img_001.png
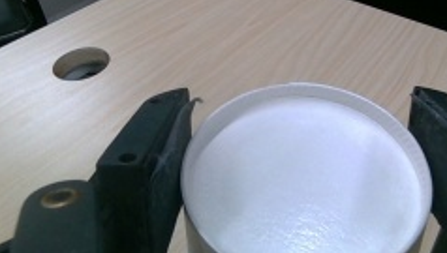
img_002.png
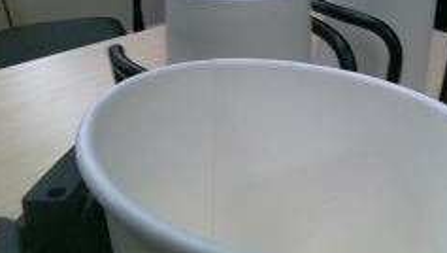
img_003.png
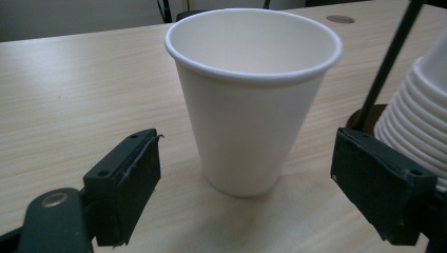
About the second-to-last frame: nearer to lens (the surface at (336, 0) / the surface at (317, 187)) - The surface at (317, 187)
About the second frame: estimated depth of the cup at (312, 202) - 10.2 cm
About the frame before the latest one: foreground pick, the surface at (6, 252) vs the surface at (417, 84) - The surface at (6, 252)
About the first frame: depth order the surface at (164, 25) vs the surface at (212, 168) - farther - The surface at (164, 25)
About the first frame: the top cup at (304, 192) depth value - 7.6 cm
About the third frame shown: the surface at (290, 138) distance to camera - 11.3 cm
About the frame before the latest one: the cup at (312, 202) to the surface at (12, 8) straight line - 153.8 cm
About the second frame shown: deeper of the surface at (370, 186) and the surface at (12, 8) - The surface at (12, 8)
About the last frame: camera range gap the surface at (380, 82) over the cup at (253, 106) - 5.6 cm
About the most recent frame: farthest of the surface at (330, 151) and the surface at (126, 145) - The surface at (330, 151)
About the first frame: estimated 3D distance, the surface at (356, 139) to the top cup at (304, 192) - 1.6 cm
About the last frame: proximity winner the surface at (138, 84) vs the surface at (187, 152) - The surface at (187, 152)
